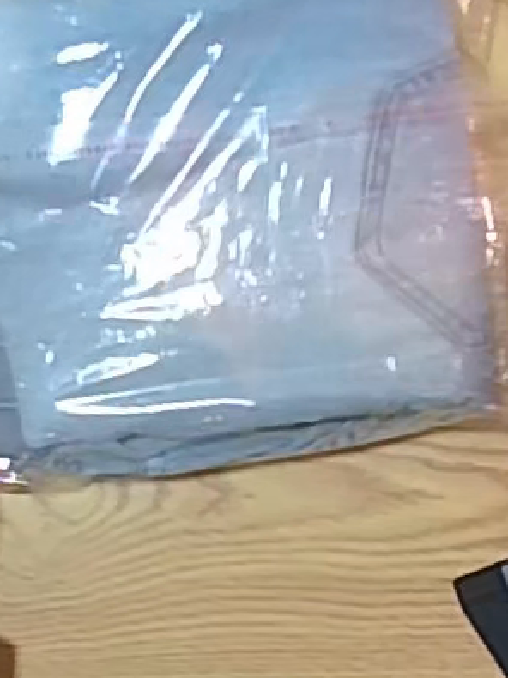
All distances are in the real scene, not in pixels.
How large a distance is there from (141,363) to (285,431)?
0.219 feet

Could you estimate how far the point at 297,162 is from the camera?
422 millimetres

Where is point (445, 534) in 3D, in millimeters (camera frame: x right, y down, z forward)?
(90, 91, 476)

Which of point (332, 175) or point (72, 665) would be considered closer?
point (332, 175)

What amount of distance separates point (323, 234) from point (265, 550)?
5.83 inches

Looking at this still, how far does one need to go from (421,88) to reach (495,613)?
0.680 feet

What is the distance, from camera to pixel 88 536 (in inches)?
18.51

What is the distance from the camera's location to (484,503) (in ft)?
1.582

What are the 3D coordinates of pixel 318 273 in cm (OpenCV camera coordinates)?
(2.5, -2.5, 42.2)

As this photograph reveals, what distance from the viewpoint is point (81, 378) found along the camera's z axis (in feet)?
1.390

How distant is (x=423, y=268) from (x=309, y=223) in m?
0.049

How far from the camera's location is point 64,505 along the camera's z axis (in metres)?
0.470

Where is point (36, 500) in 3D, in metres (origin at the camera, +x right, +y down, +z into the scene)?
(-0.101, 0.075, 0.470)

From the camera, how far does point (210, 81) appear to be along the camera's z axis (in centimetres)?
42.3

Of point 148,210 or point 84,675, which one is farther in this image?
point 84,675

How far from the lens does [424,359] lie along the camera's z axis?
1.400ft

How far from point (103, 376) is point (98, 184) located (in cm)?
7.6

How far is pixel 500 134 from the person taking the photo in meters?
0.463

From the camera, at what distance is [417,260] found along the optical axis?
16.79 inches

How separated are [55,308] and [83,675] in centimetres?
17.6
